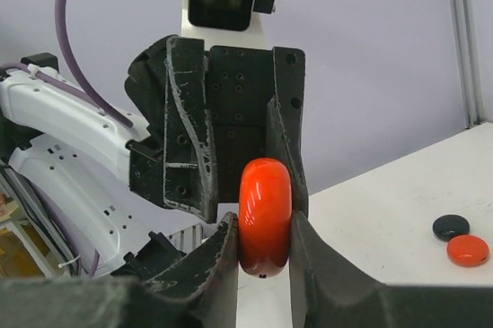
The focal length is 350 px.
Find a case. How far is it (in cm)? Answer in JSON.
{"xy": [266, 215], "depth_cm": 12.3}
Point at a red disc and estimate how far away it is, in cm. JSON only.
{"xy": [468, 251], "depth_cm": 44.7}
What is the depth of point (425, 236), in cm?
52.5
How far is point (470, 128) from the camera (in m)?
0.858
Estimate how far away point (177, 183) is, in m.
0.205
